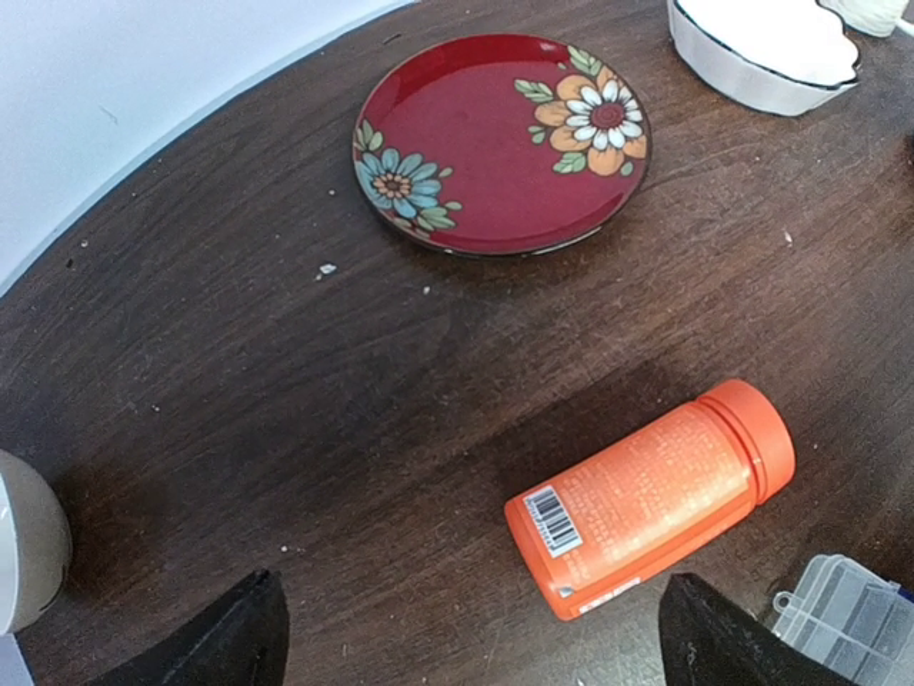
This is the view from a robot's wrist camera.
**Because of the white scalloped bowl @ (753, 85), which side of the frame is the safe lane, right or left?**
Left

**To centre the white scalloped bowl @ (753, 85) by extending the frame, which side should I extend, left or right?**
Right

